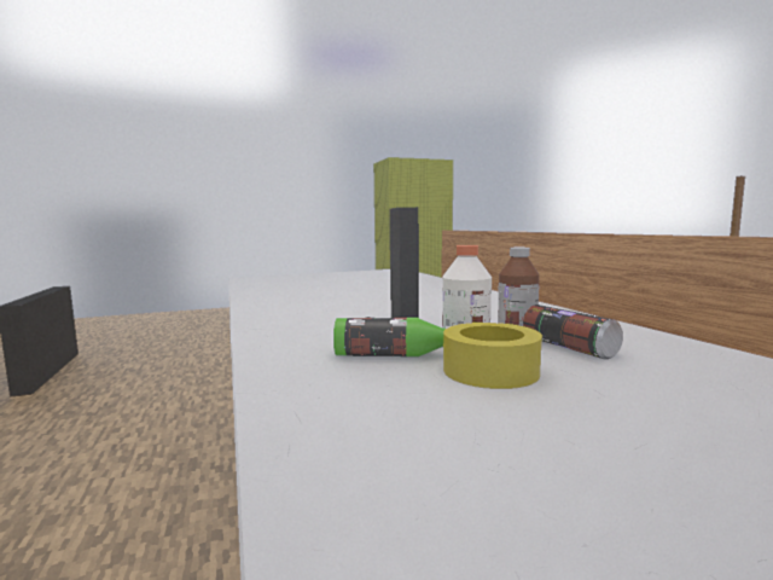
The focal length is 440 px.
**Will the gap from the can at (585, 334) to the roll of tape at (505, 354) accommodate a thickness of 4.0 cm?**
Yes.

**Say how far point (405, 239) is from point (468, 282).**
Approximately 16.0 cm.

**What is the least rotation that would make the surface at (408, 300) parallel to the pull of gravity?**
Approximately 0 degrees.

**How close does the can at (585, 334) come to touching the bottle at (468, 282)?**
Approximately 6.1 cm.

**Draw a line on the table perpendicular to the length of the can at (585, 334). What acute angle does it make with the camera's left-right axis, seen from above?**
Approximately 28 degrees.

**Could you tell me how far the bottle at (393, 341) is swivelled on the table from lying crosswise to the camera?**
Approximately 5 degrees.

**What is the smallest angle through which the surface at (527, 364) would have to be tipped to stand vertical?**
Approximately 0 degrees.

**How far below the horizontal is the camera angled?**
Approximately 9 degrees.

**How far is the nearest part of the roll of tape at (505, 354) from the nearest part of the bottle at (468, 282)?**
Approximately 2.0 cm.

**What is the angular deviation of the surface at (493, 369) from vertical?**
Approximately 0 degrees.

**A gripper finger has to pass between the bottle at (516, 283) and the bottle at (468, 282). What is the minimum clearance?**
Approximately 6.2 cm.

